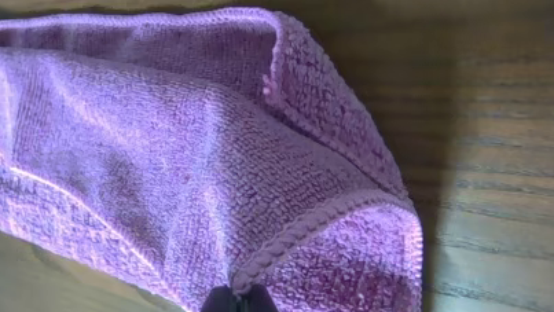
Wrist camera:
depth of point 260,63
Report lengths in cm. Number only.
15.5

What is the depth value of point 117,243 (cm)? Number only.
20.3

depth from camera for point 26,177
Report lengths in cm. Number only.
21.8

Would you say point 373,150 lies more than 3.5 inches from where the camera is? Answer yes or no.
Yes

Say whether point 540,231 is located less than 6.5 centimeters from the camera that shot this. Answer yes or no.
No

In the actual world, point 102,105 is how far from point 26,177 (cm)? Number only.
7.6

